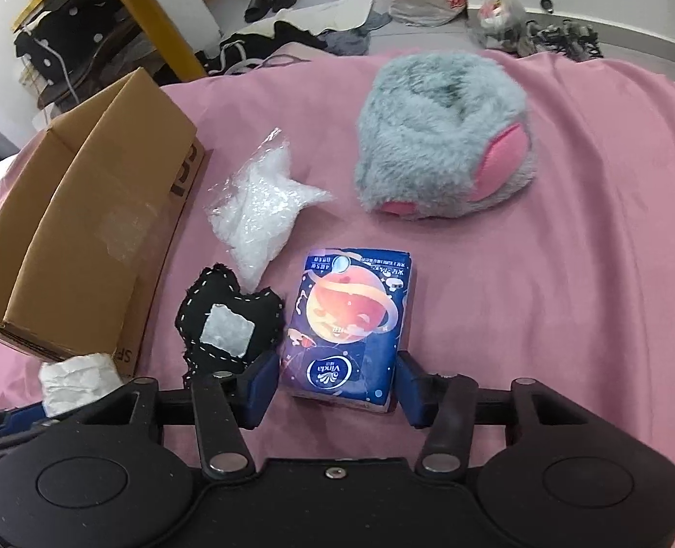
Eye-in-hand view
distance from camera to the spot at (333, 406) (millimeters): 160
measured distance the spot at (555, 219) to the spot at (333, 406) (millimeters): 144
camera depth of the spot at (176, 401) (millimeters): 86
